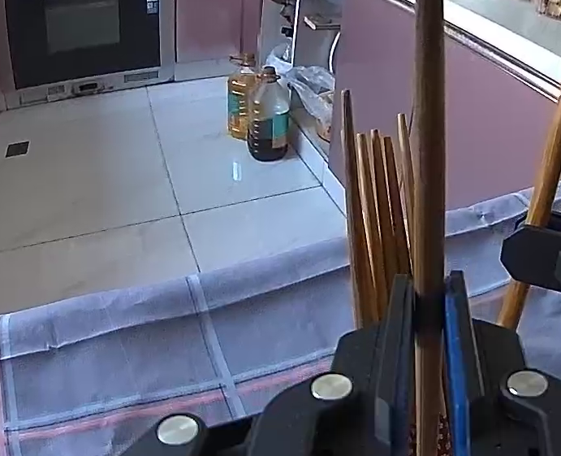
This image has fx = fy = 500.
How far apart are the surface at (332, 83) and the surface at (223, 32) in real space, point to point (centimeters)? ~92.3 centimeters.
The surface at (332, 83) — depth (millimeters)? ~1608 millimeters.
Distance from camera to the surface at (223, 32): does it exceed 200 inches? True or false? False.
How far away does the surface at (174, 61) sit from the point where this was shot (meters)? ~2.277 meters.
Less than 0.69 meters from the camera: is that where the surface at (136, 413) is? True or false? True.
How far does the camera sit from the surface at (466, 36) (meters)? ~0.834 meters.
